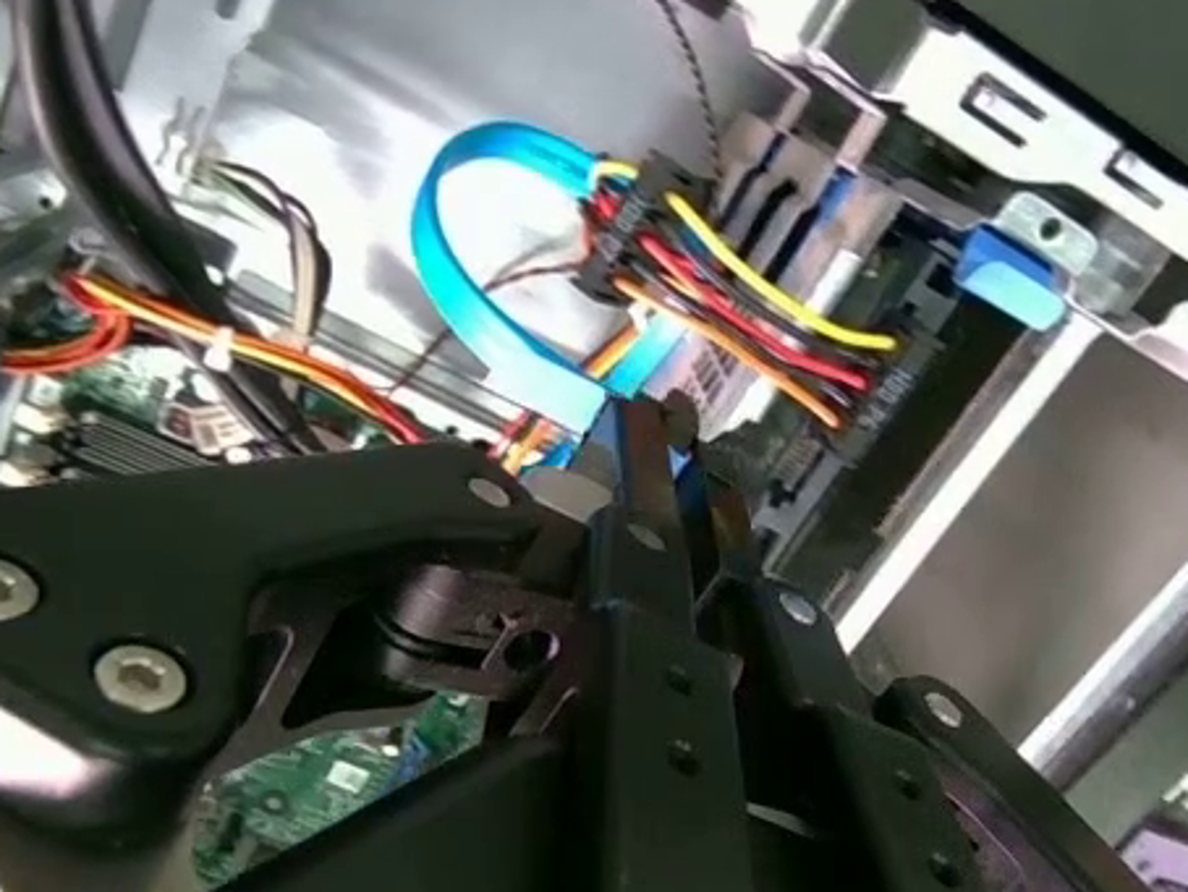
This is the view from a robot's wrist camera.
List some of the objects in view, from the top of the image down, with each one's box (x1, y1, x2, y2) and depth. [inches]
black cable: [212, 162, 332, 319], 10.3 in
blue plastic latch: [955, 228, 1068, 330], 6.1 in
green circuit board: [63, 345, 191, 426], 12.1 in
green circuit board: [194, 696, 487, 884], 15.2 in

